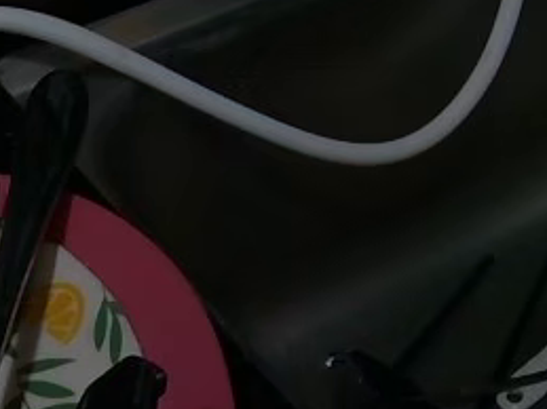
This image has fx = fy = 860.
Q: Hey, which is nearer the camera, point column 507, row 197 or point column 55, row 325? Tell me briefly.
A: That would be point column 55, row 325.
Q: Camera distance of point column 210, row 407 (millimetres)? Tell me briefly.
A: The depth is 138 millimetres.
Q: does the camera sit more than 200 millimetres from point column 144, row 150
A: yep
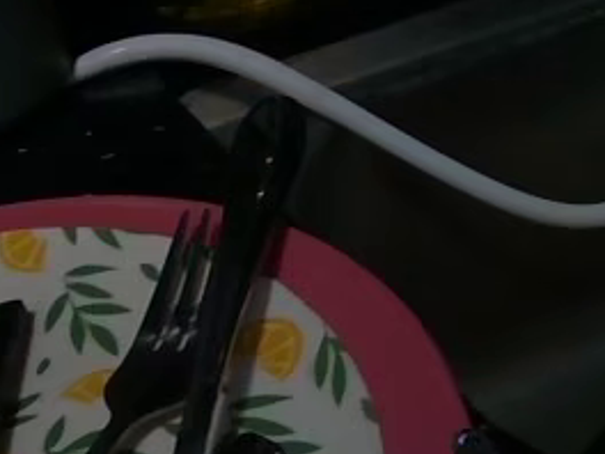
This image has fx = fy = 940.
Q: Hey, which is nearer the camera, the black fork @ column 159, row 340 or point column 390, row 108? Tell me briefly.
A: That would be the black fork @ column 159, row 340.
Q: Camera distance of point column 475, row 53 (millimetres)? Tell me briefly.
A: The depth is 412 millimetres.
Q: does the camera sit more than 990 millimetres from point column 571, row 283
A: nope
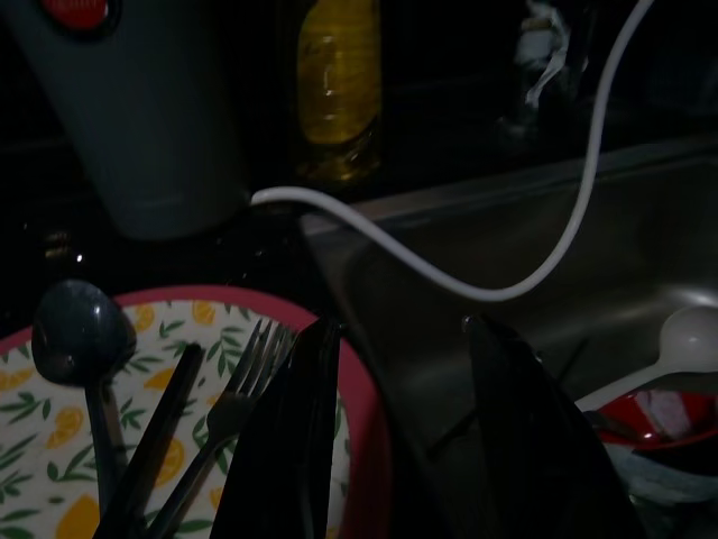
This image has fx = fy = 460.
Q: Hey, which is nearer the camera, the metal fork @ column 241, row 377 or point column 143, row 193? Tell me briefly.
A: That would be the metal fork @ column 241, row 377.
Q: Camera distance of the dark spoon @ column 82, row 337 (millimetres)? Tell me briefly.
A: The depth is 210 millimetres.
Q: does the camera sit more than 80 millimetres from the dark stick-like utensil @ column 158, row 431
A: yep
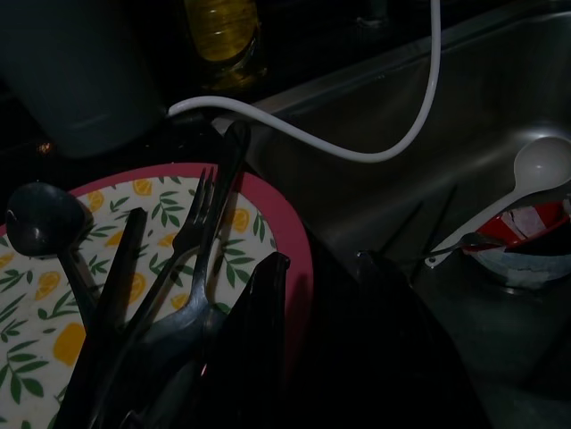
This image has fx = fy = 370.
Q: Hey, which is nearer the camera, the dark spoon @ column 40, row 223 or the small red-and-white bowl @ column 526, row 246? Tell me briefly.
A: That would be the dark spoon.
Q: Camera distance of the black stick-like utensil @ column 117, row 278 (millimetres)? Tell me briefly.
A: The depth is 166 millimetres.
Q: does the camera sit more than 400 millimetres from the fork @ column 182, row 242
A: nope
